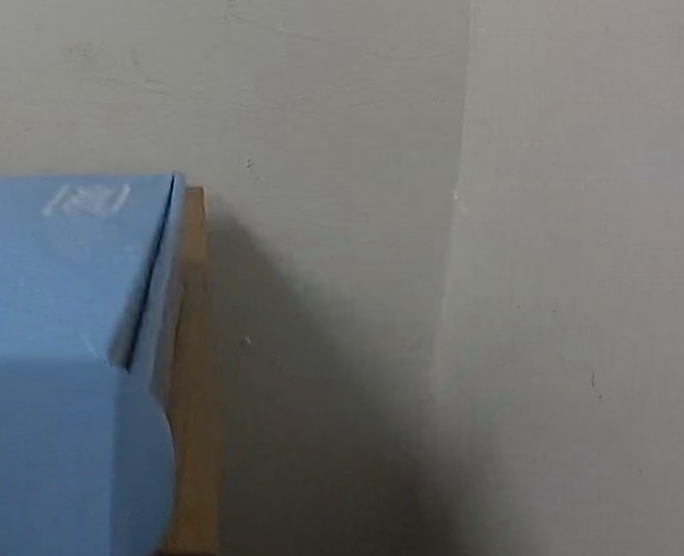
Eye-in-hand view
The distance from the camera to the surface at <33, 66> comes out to 556 mm.
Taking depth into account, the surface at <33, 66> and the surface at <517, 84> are 363 mm apart.
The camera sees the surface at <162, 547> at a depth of 204 mm.
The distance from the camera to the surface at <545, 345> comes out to 451 mm.
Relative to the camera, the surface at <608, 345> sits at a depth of 369 mm.
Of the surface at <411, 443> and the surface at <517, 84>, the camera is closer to the surface at <517, 84>.
